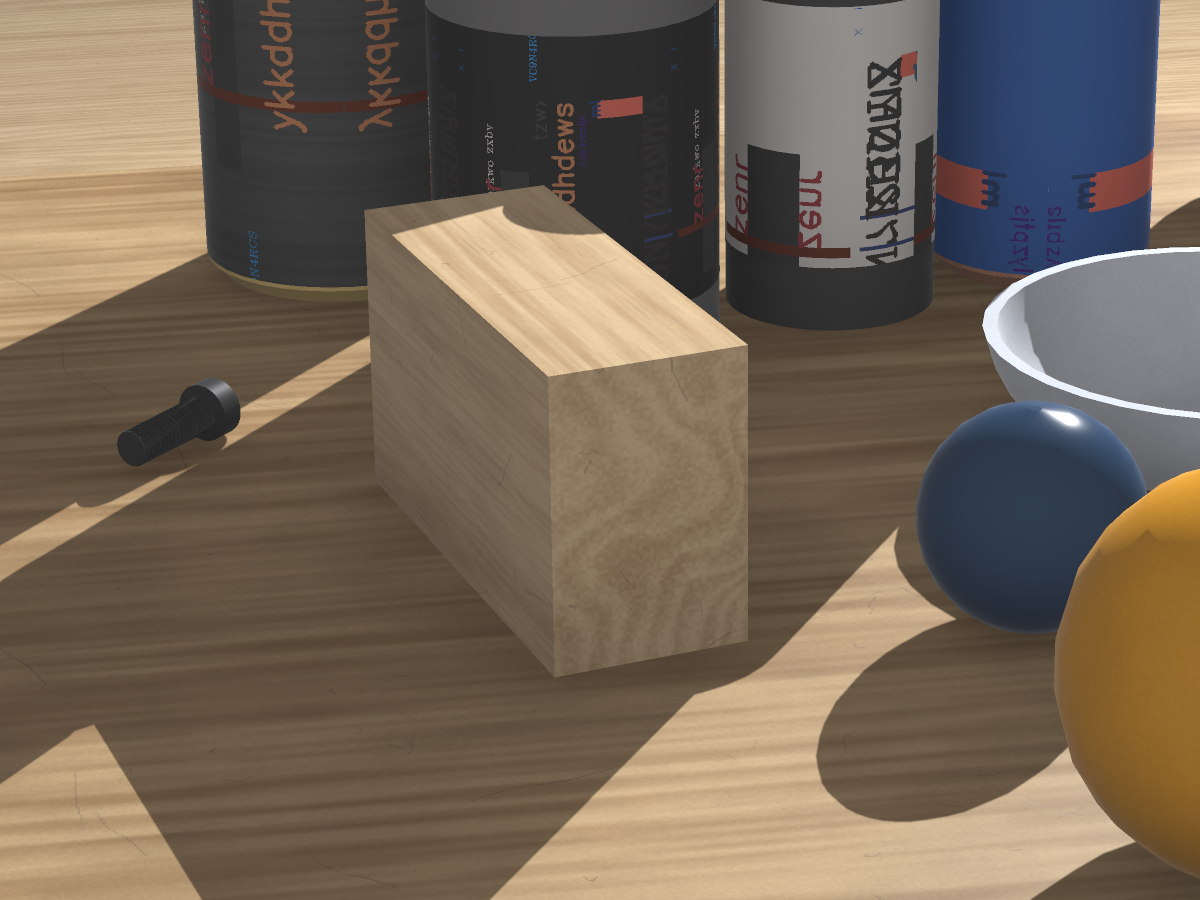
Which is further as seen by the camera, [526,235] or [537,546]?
[526,235]

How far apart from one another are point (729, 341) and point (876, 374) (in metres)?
0.150

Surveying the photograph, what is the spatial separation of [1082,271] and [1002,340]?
0.133ft

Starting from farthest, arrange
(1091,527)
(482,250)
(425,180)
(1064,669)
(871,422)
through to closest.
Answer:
1. (425,180)
2. (871,422)
3. (482,250)
4. (1091,527)
5. (1064,669)

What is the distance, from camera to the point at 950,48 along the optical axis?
82.3 centimetres

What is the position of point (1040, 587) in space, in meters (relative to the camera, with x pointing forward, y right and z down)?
(0.642, 0.079, 0.025)

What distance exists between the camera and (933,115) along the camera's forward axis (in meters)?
0.810

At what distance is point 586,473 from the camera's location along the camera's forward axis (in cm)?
63.6

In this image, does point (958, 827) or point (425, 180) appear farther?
point (425, 180)

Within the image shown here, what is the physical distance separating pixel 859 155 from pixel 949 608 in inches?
6.16

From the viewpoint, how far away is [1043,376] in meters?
0.704

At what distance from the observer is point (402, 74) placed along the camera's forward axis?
0.816 m

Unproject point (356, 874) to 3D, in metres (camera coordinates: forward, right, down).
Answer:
(0.582, -0.040, 0.069)

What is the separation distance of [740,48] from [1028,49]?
0.066m

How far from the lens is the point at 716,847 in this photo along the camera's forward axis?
0.589m

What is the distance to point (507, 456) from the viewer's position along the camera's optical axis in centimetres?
65.4

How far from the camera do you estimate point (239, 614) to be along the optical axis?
0.676 metres
